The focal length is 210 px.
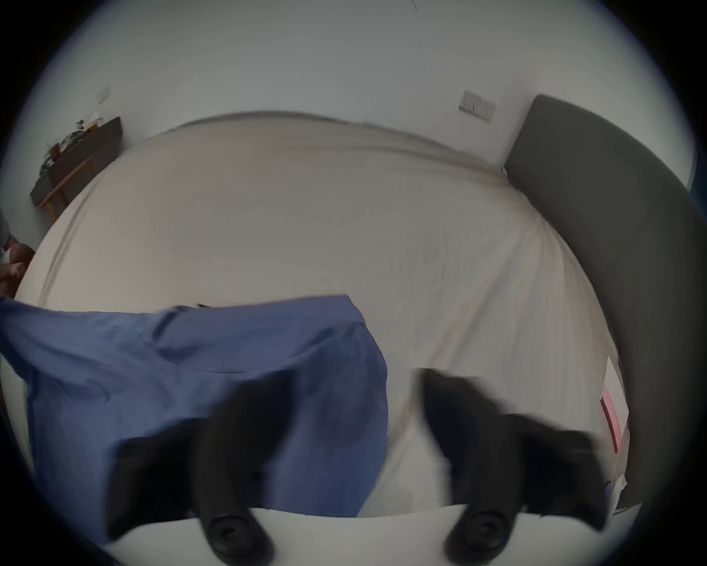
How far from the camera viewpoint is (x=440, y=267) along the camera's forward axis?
25.1cm

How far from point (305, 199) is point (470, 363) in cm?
30.6

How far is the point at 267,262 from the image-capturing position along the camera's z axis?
0.218m

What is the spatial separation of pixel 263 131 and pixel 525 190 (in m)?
1.044

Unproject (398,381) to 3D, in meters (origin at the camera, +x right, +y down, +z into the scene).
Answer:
(0.040, 0.087, 0.170)

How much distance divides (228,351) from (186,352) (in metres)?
0.053

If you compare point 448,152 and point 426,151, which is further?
point 448,152

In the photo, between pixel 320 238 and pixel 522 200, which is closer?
pixel 320 238

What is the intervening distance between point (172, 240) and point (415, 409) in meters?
0.353

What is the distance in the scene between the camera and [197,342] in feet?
0.583

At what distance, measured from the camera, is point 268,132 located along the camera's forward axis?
0.508m

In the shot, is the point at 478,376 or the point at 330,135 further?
the point at 330,135

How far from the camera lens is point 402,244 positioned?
0.872ft

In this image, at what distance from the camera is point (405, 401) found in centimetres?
15.9

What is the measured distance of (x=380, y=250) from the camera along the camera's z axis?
253 millimetres

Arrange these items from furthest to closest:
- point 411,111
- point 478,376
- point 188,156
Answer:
1. point 411,111
2. point 188,156
3. point 478,376

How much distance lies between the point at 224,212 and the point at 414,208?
0.298m

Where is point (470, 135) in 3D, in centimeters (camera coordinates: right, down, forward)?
(55.8, -70.6, 73.0)

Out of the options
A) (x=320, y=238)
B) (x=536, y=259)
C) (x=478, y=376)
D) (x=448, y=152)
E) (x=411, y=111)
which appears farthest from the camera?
(x=411, y=111)

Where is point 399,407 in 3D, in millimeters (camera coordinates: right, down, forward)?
(40, 106, 157)

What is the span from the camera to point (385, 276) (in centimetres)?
22.9

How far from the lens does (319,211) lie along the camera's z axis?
0.282m

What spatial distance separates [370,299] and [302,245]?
0.102 m
